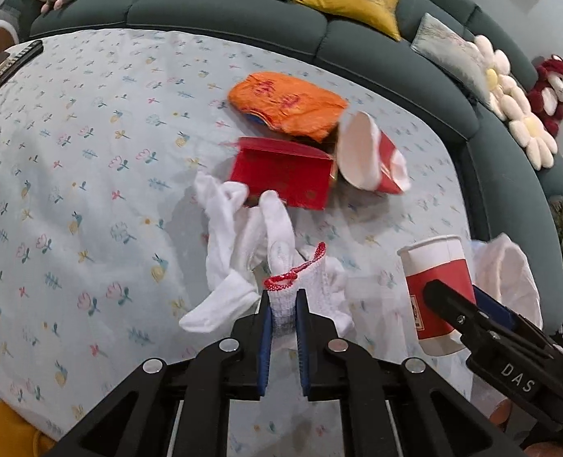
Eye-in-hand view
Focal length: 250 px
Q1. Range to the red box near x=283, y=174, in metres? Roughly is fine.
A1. 0.21

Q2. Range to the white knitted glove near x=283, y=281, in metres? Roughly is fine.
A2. 0.11

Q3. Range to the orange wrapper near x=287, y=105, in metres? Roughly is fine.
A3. 0.26

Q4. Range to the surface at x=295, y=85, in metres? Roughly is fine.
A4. 0.26

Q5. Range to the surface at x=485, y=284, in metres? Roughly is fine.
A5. 0.28

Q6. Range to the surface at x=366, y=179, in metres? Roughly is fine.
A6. 0.22

